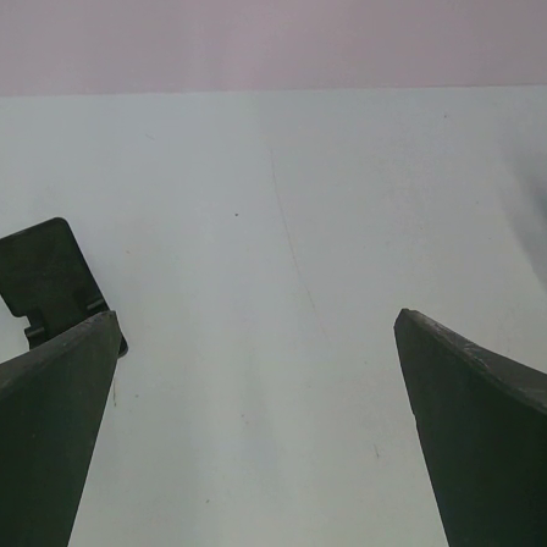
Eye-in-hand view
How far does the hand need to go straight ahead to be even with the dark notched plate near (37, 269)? 15.1 cm
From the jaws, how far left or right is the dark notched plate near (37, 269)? left by 17.5 cm
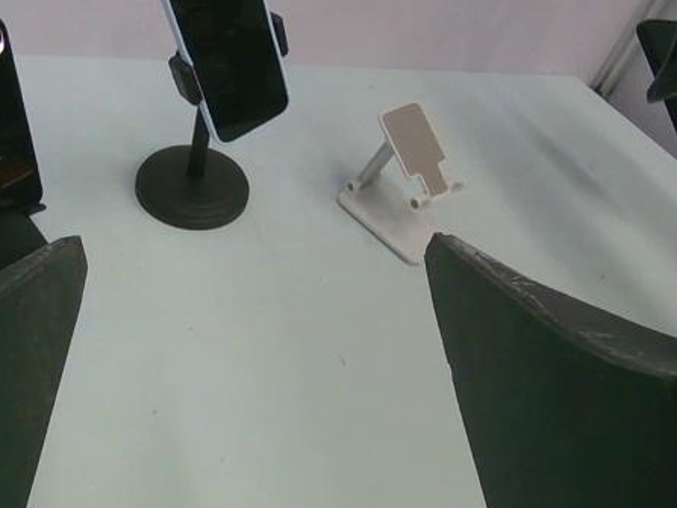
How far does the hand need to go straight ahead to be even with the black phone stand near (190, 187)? 27.0 cm
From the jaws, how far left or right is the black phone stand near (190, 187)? left by 6.6 cm
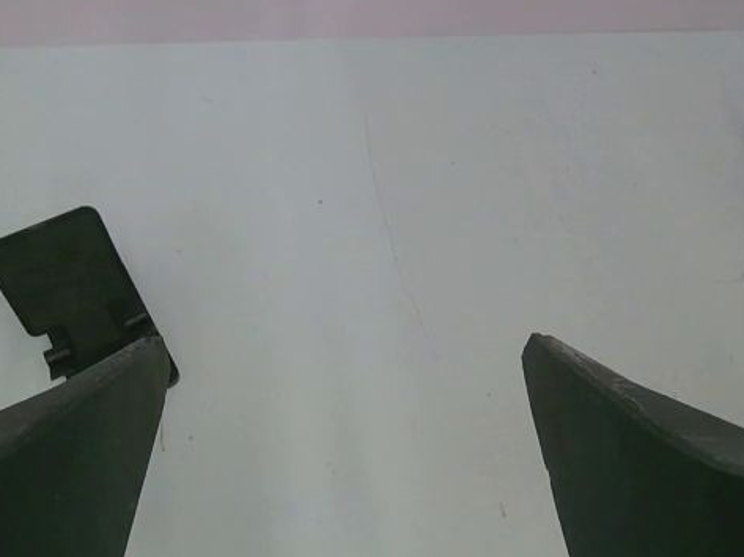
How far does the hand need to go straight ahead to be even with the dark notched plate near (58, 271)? 15.1 cm
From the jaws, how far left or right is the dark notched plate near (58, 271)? left by 17.4 cm
